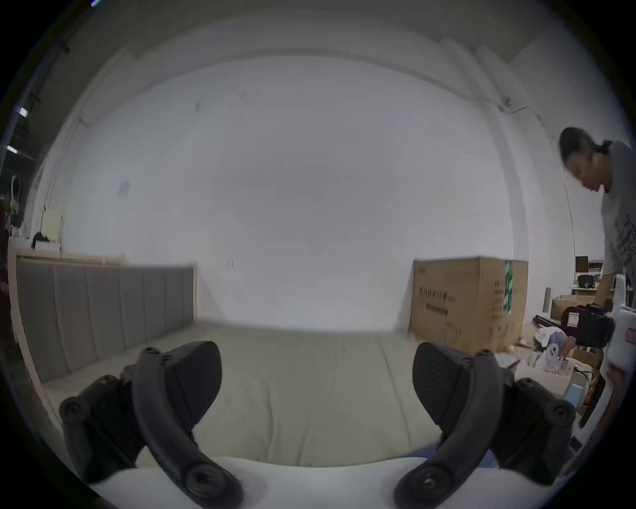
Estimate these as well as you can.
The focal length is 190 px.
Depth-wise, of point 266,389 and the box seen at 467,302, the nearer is point 266,389.
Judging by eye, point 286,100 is 1.24 metres from the camera.
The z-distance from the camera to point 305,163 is 1.22 metres.
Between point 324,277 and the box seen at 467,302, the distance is 0.83 metres.
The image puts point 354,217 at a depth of 1.22 metres.
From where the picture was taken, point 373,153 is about 1.25 metres away.
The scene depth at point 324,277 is 1.19 metres.
